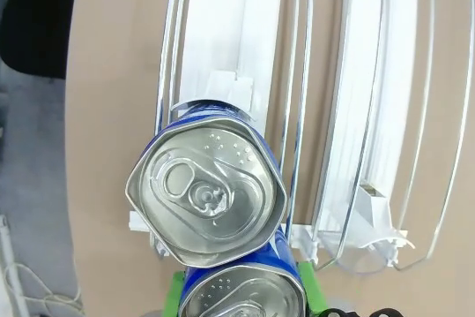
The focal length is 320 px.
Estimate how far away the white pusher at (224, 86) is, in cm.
22.3
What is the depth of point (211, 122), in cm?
10.0
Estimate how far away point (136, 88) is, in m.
0.227
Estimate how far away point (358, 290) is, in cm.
28.6
